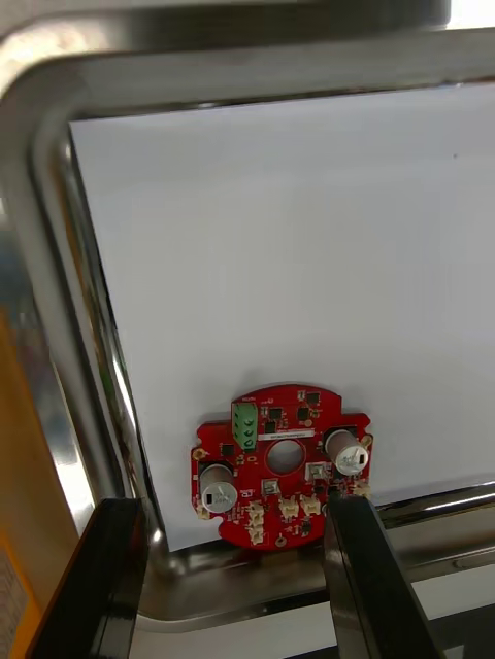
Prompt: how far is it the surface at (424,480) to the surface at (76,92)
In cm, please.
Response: About 25.0 cm.

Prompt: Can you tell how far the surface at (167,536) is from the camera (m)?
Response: About 0.211 m.

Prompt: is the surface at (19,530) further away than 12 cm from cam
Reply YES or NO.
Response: YES.

